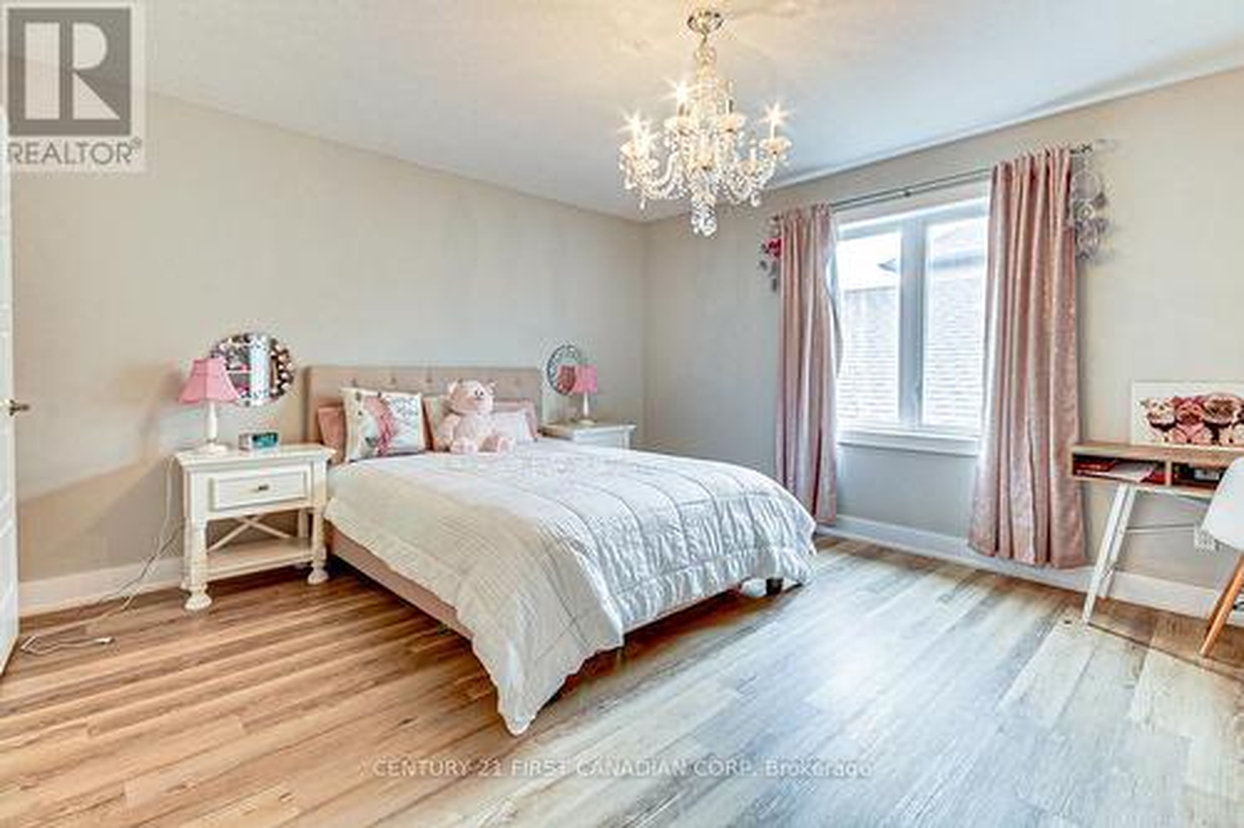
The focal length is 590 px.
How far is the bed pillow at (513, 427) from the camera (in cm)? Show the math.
Edge pixels: (494, 428), (532, 428)
Actual span ≈ 25.8 cm
Span in the image = 532 - 494 = 38 px
Distance = focal length · actual span / span in the image = 590 · 25.8 / 38 = 400.6 cm
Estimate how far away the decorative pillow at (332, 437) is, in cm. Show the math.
Edge pixels: (331, 404), (334, 462)
Actual span ≈ 33.3 cm
Span in the image = √((334 - 331)² + (462 - 404)²) = 58 px
Distance = focal length · actual span / span in the image = 590 · 33.3 / 58 = 338.7 cm
